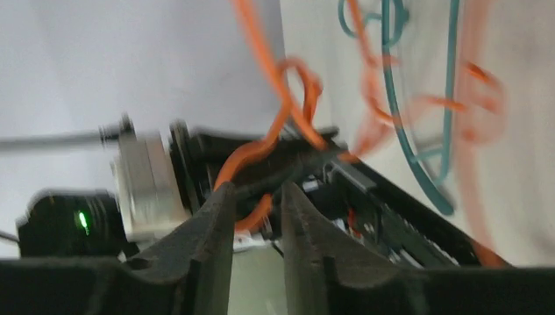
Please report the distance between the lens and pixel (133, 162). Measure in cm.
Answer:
20.5 cm
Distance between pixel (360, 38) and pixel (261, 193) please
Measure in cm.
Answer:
29.1 cm
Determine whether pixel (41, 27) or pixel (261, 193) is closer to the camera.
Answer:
pixel (261, 193)
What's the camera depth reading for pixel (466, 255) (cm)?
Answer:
40.6 cm
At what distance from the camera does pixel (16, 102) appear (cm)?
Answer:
68.6 cm
